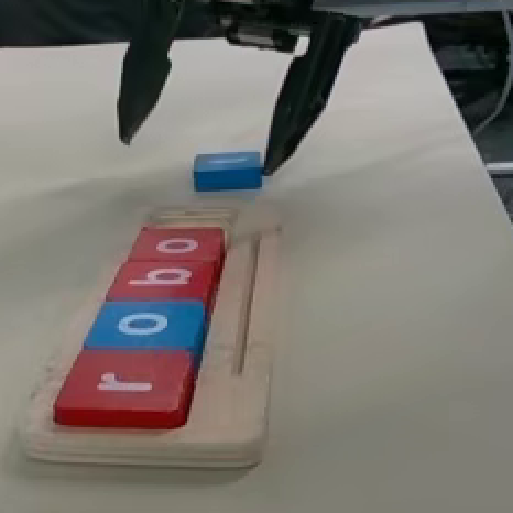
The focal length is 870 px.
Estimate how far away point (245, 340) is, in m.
0.25
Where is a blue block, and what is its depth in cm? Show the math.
Position in the image: (219, 172)
Edges: (194, 171), (260, 171)
Apparent size = 260 − 194 = 66 px
Actual size ≈ 2.9 cm
Distance from the camera = focal length × actual size ÷ apparent size = 870 × 2.9 ÷ 66 = 38.2 cm
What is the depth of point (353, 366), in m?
0.24
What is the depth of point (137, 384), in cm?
21.8
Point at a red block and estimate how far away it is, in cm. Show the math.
Position in the image: (115, 388)
Edges: (62, 389), (192, 389)
Apparent size = 192 − 62 = 130 px
Actual size ≈ 3.3 cm
Distance from the camera = focal length × actual size ÷ apparent size = 870 × 3.3 ÷ 130 = 22.1 cm
